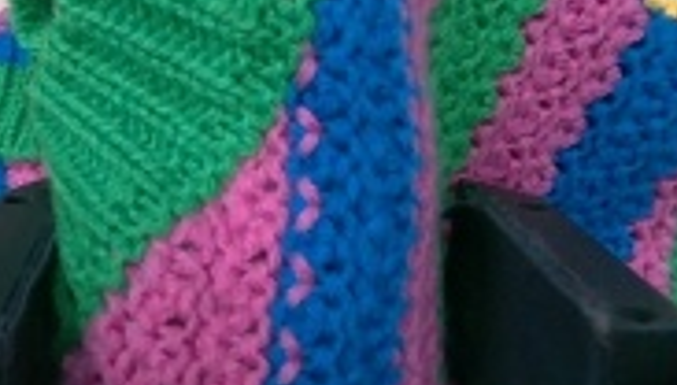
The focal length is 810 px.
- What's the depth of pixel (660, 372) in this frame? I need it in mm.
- 71 millimetres
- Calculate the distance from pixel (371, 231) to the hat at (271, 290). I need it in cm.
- 1.0 centimetres
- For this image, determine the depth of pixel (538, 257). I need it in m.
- 0.079 metres
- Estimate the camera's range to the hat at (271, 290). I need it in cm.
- 7.1 centimetres
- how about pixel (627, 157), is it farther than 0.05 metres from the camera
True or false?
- true
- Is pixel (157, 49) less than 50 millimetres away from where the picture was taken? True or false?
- false
